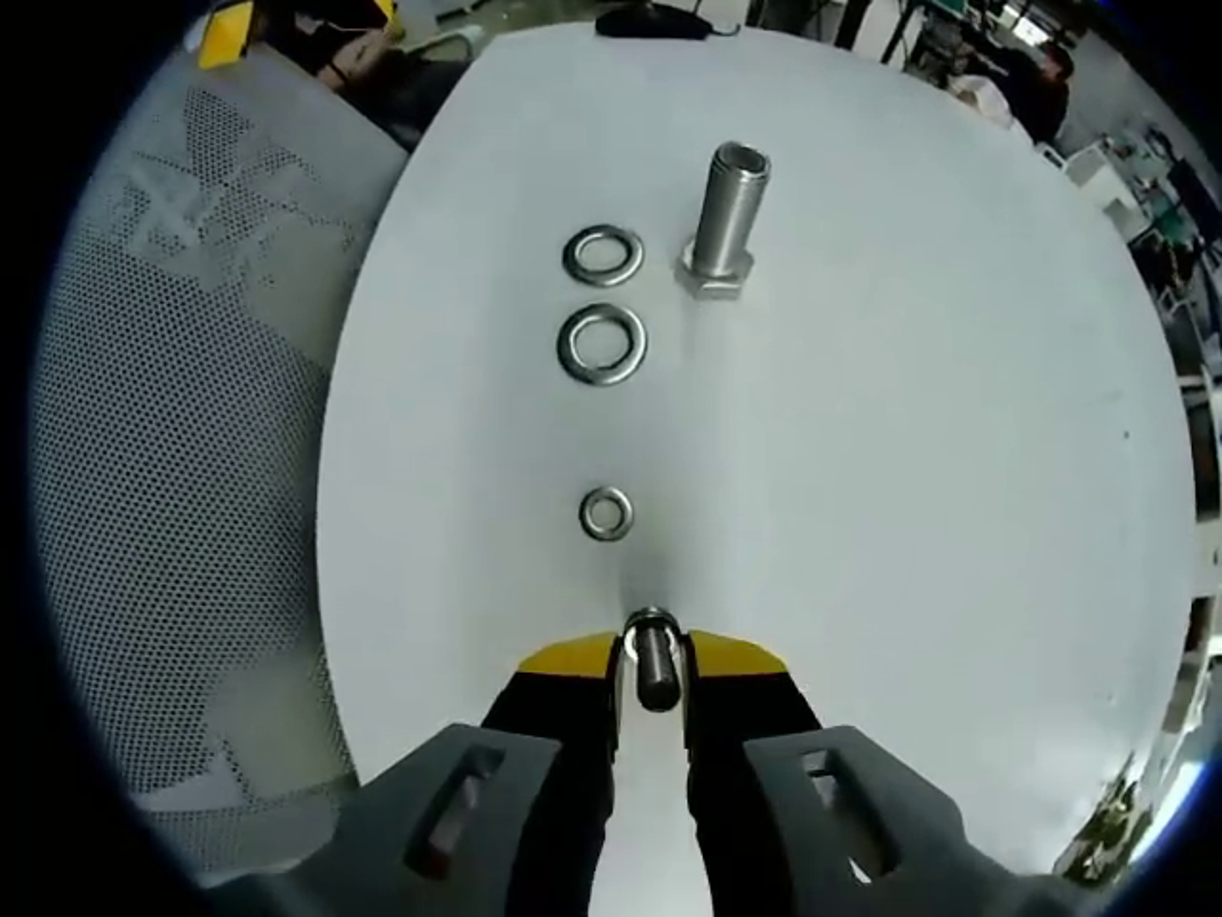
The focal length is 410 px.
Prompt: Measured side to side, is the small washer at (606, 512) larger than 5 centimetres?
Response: no

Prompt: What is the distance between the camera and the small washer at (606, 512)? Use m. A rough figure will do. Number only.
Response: 0.14

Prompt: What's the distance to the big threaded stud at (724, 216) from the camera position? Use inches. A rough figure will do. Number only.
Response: 5

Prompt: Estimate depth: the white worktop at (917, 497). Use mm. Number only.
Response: 142

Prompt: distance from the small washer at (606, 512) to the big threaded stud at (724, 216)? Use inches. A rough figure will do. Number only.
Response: 4

